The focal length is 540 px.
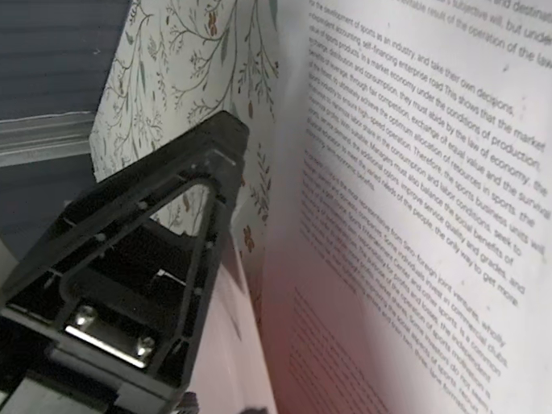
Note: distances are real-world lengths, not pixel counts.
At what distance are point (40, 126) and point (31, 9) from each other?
30.1cm

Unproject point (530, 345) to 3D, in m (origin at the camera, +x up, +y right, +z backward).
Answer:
(-0.041, 0.080, -0.163)

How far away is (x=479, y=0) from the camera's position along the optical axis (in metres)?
0.151

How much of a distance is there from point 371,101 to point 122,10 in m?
0.495

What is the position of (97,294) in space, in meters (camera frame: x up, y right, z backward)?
(-0.025, -0.055, -0.207)

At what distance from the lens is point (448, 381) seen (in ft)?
0.682

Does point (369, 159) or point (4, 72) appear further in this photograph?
point (4, 72)

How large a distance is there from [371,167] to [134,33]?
369 mm

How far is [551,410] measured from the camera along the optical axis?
161mm

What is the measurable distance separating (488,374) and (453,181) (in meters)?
0.064

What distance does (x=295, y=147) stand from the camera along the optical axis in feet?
0.954

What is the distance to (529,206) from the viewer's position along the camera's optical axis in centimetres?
15.2

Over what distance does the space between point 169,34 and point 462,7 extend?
32.2 cm

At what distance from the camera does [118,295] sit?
20.9 cm

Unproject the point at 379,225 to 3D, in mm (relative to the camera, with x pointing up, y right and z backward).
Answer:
(-7, 45, -232)

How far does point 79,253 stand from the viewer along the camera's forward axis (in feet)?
0.665

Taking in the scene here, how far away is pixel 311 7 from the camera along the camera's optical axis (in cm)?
24.5

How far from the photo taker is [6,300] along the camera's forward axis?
19.7 centimetres

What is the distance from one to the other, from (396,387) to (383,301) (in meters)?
0.037
